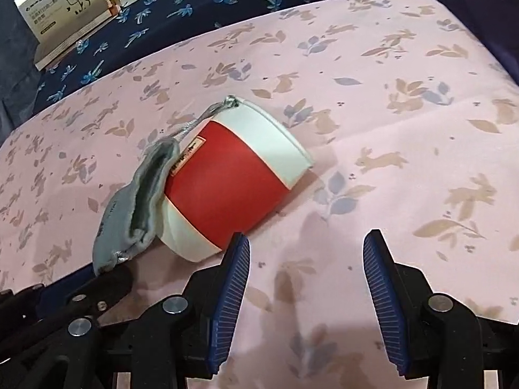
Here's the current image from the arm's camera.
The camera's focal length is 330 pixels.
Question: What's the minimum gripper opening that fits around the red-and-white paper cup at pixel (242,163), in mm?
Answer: 57

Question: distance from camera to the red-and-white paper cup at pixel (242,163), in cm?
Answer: 16.4

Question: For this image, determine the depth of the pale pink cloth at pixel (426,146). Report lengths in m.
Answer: 0.189

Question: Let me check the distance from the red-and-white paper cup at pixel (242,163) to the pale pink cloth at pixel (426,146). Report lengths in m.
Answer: 0.107

